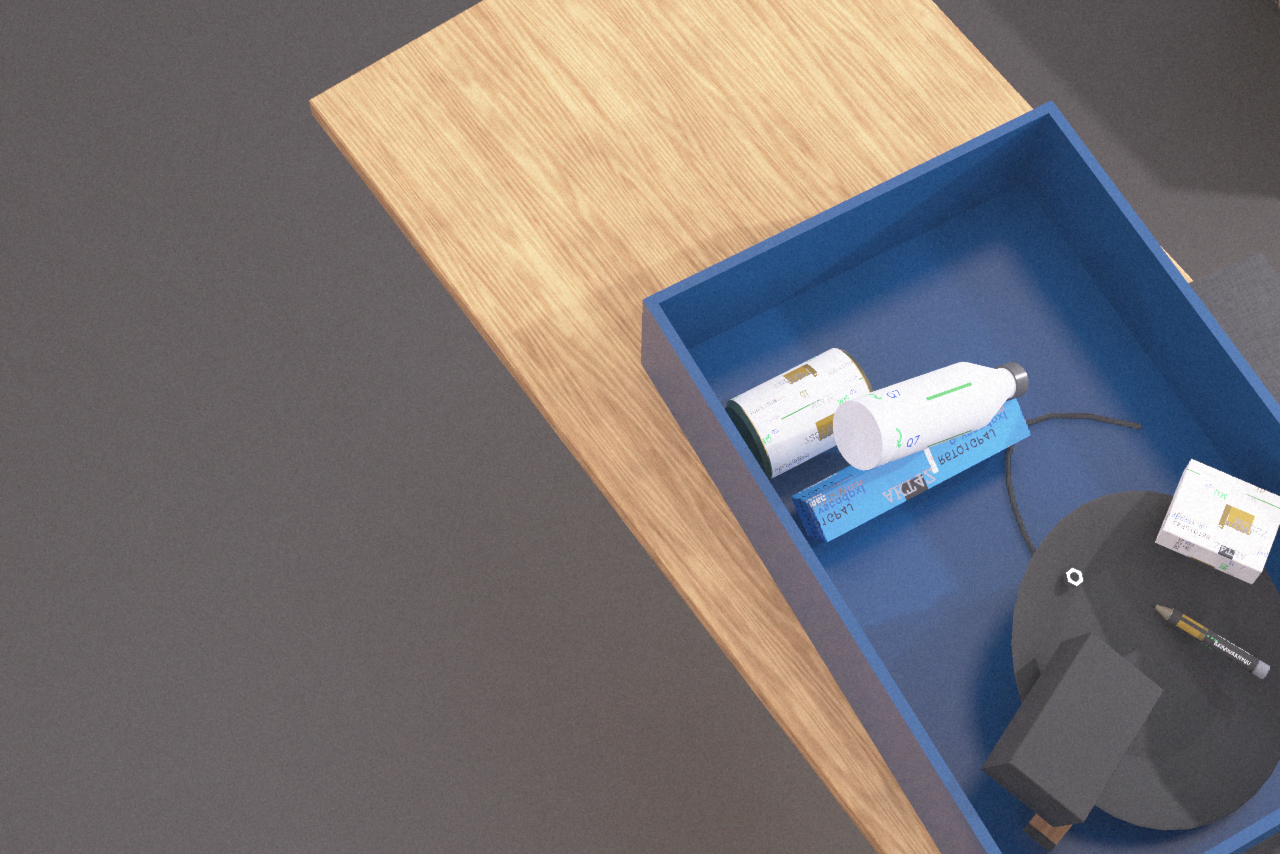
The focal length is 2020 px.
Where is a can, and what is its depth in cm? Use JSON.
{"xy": [797, 410], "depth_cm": 165.4}
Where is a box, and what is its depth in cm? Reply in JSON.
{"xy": [1221, 521], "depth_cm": 159.4}
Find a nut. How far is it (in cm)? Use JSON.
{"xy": [1076, 575], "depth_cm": 159.3}
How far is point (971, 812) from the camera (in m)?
1.476
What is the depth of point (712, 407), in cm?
160.6
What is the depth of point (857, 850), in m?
2.410
